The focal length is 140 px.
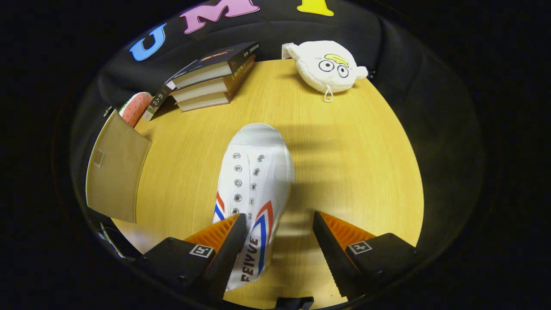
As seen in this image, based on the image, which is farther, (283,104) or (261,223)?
(283,104)

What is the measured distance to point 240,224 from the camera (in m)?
0.119

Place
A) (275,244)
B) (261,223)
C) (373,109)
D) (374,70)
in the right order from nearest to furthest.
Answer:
(261,223) → (275,244) → (373,109) → (374,70)

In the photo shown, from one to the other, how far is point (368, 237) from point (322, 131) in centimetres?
18.5

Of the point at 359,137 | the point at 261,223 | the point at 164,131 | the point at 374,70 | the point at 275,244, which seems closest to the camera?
the point at 261,223

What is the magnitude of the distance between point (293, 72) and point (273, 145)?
0.319m

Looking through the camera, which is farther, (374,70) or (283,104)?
(374,70)

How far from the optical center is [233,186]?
0.147 m

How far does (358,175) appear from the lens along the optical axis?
171mm

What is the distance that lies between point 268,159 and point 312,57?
26.1 centimetres

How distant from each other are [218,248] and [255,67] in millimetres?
546

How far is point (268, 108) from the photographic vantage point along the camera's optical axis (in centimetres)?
26.0

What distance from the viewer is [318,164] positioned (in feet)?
0.619

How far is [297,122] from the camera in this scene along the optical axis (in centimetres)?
23.1

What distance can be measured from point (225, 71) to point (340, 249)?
32.9 cm

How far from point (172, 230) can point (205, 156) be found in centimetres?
17.3

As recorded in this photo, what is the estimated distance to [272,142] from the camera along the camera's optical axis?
0.167 m

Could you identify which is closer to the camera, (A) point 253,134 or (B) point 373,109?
(A) point 253,134

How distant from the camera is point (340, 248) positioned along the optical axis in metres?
0.070

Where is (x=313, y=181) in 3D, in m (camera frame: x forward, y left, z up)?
(0.178, -0.044, -0.032)

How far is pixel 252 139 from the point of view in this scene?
17.3 cm

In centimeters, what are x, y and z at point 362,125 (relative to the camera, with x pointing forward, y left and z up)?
(20.9, -14.5, 6.9)

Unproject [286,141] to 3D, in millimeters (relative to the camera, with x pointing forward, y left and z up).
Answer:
(215, -11, 35)
